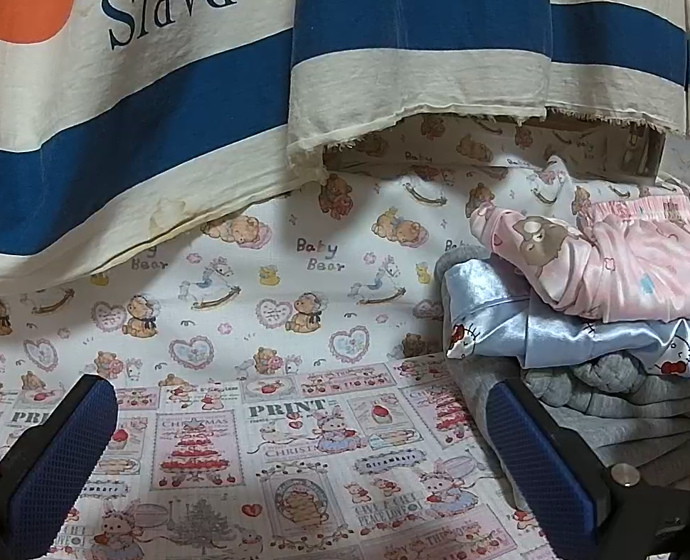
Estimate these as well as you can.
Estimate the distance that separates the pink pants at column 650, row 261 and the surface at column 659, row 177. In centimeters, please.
around 38.5 centimeters

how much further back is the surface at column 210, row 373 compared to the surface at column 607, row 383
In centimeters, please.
around 12.3 centimeters

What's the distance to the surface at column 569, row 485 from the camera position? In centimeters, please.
around 6.8 centimeters

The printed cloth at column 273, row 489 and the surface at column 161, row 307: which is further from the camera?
the surface at column 161, row 307

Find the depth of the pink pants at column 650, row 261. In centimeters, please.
around 20.2 centimeters

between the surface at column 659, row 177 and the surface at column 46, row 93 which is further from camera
the surface at column 659, row 177

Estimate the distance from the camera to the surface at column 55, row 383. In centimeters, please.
around 29.3 centimeters

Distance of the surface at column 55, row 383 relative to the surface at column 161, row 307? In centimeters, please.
around 11.8 centimeters

